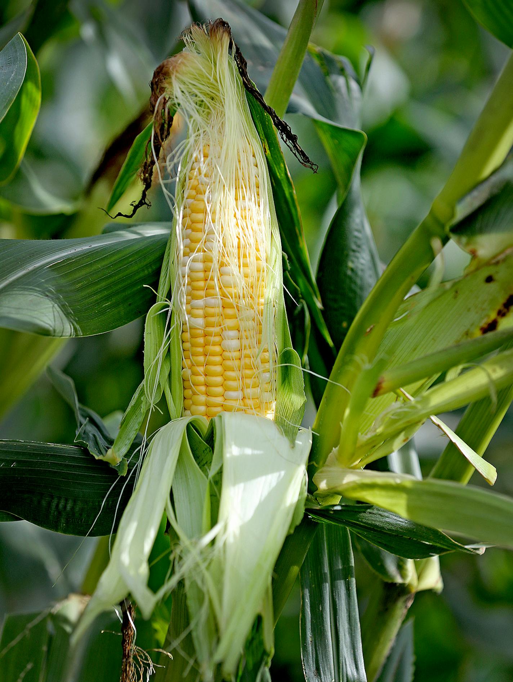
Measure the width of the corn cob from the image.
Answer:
5.0 centimeters.
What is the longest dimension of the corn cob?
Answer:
19.9 centimeters.
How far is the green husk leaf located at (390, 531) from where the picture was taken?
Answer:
33.6 centimeters.
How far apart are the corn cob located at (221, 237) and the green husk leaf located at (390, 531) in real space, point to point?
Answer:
17.1 centimeters.
